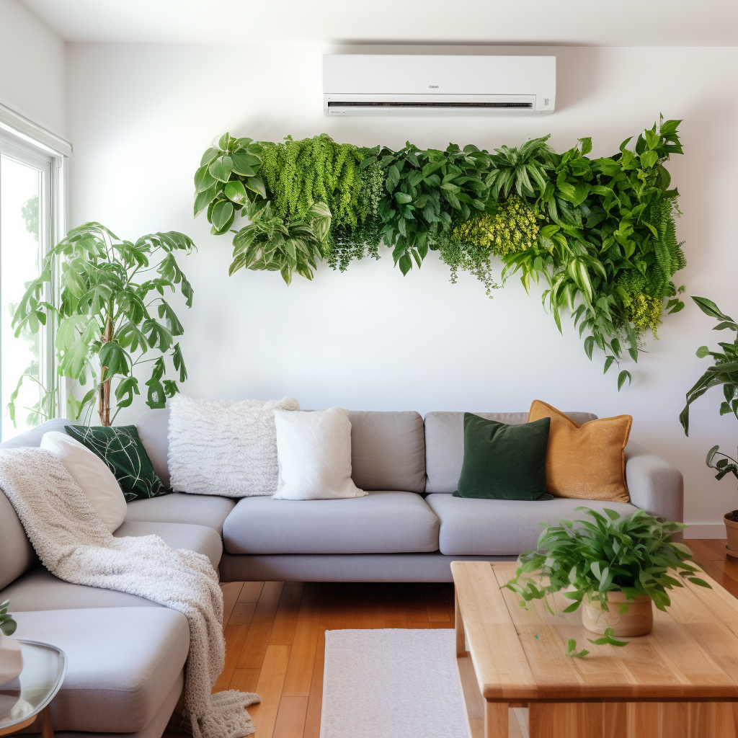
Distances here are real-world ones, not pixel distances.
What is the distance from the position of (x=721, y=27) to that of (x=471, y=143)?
52.8 inches

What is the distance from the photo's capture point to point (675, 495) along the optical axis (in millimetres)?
2732

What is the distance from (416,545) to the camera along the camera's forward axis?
2.61 m

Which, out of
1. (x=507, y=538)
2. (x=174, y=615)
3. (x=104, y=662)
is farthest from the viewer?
(x=507, y=538)

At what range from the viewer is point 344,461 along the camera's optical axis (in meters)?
2.94

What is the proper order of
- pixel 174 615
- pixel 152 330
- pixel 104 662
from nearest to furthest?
pixel 104 662
pixel 174 615
pixel 152 330

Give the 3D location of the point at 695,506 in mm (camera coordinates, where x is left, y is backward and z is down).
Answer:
(-1856, -3646, 782)

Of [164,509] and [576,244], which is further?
[576,244]

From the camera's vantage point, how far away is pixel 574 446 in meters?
2.93

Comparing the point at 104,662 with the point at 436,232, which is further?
the point at 436,232

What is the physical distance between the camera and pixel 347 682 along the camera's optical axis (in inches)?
84.4

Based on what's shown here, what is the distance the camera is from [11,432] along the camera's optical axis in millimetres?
3023

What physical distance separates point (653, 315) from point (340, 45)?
219 cm

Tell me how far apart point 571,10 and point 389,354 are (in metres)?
1.90

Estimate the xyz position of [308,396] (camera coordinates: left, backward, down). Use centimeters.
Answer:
(34, -357, 15)

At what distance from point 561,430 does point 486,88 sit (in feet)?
5.84

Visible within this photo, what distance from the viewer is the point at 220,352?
11.6 ft

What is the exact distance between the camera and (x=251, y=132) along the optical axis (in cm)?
349

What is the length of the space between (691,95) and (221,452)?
3123mm

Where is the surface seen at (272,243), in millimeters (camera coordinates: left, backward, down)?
(488, -3248, -638)

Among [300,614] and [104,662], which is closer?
[104,662]

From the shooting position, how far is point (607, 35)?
3.33m

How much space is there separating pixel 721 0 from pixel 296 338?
2.60 m
